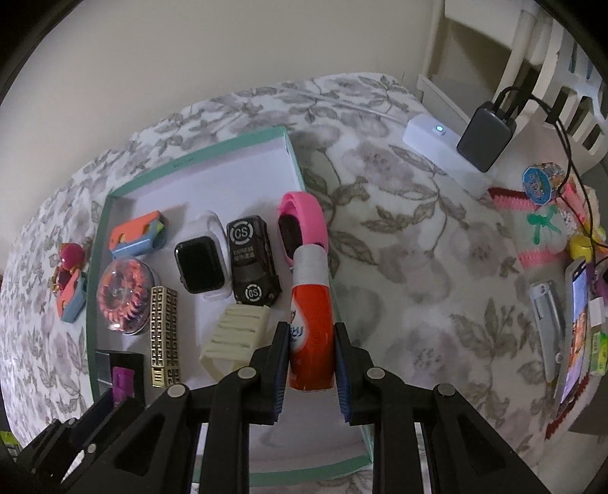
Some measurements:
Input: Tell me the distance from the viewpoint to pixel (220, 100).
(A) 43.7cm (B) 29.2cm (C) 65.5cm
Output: B
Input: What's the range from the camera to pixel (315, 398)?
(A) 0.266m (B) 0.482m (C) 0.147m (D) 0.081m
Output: C
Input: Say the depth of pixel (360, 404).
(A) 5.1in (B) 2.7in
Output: B
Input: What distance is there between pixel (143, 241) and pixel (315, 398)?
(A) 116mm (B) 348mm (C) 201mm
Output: C
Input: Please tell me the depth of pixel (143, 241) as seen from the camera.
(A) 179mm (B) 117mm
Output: A
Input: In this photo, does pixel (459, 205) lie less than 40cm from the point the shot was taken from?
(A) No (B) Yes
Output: B
